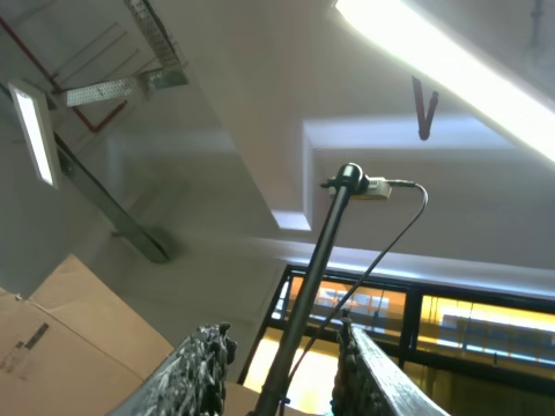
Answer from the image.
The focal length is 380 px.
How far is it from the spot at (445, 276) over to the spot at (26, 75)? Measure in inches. approx 163.8 in
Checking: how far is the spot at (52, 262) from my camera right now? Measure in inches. Close to 163.3 in.
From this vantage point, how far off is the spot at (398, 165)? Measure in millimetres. Close to 2816 mm.
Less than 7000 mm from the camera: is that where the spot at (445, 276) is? yes
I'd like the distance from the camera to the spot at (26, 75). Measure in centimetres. I'd estimate 348.1 cm.
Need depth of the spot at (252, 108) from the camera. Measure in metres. Its depth is about 2.275 m.
